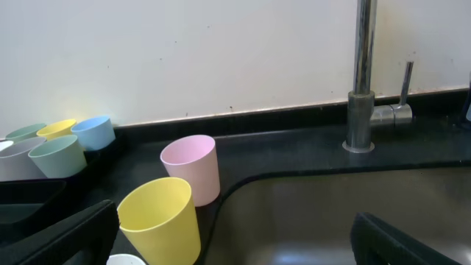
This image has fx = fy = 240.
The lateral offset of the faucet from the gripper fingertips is 19.8 cm to the right.
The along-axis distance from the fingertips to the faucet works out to 26.7 cm.
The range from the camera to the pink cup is 35.4 cm.
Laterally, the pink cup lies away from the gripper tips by 8.3 cm to the left.
